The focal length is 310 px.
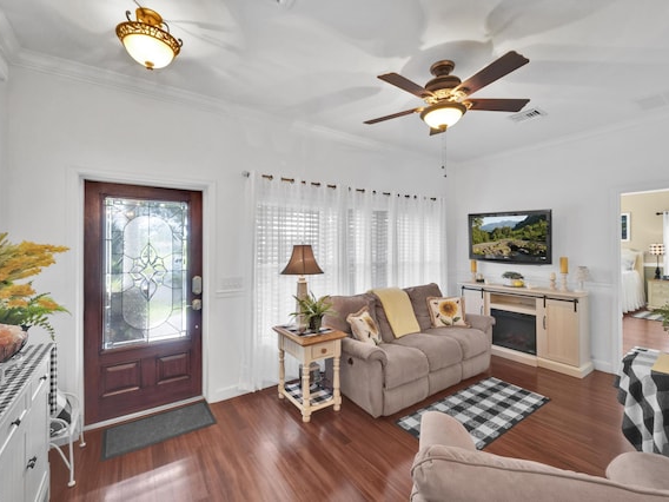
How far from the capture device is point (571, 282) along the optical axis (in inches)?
157

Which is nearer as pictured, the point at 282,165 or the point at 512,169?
the point at 282,165

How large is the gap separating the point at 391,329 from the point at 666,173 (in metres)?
3.40

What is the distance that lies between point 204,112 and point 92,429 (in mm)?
2954

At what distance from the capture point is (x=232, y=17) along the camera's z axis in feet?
6.31

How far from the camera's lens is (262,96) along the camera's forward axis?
295cm

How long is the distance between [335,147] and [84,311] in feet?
9.96

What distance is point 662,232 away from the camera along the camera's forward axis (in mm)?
6292

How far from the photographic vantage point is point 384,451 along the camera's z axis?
229 centimetres

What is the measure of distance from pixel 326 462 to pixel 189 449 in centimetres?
106

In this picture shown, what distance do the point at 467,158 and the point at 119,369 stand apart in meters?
5.21

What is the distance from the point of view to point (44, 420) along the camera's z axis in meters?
1.80

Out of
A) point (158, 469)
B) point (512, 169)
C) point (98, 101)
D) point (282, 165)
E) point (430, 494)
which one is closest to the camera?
point (430, 494)

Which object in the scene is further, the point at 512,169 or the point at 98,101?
the point at 512,169

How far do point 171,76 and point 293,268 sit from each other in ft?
6.28

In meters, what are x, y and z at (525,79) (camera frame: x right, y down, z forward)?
(1.63, -1.46, 2.59)

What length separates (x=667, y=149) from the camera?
3.23m

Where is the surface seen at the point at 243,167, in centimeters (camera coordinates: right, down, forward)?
(-94, -86, 325)

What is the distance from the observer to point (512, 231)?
4.41m

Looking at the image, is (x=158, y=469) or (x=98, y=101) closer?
(x=158, y=469)

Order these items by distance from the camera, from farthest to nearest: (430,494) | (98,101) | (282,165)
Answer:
(282,165), (98,101), (430,494)

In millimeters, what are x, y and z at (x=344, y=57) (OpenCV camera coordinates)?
(79, -1454, 2324)

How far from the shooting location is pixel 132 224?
284cm
